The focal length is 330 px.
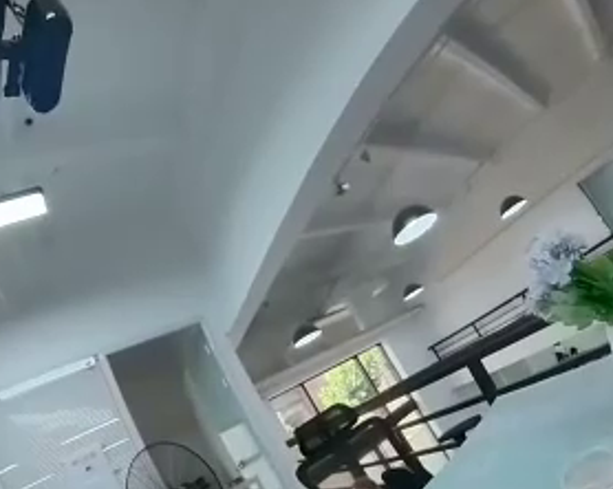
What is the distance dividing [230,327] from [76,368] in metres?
1.377

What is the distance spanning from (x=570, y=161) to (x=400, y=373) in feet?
15.225

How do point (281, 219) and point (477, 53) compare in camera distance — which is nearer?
point (281, 219)

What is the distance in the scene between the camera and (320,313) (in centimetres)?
568.8

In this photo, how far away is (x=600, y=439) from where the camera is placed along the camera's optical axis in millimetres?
395

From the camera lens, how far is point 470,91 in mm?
4045

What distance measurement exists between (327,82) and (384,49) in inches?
14.35

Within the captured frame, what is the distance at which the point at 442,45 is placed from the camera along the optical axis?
3.302m

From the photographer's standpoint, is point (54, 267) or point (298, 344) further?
point (298, 344)

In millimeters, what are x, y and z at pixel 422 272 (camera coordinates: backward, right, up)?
(-6109, 2196, -470)

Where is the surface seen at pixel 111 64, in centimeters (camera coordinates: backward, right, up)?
(-224.2, -138.0, 131.7)

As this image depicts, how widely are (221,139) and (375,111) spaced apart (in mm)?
1371

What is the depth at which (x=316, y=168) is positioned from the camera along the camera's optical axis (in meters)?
1.842

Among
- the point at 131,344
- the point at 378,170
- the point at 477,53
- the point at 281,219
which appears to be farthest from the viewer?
the point at 378,170

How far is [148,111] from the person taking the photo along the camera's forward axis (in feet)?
8.729

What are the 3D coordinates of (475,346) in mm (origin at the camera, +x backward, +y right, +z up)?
(-1204, 692, -400)

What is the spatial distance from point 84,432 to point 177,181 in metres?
2.390

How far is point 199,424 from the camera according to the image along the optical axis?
3364mm

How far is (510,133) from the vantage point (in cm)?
509.0

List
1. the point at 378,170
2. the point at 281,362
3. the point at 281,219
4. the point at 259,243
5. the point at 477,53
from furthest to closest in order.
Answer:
the point at 281,362 > the point at 378,170 > the point at 477,53 > the point at 259,243 > the point at 281,219

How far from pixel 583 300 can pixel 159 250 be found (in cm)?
349.9

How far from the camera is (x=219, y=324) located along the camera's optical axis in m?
3.071

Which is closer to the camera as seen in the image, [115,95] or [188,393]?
[115,95]
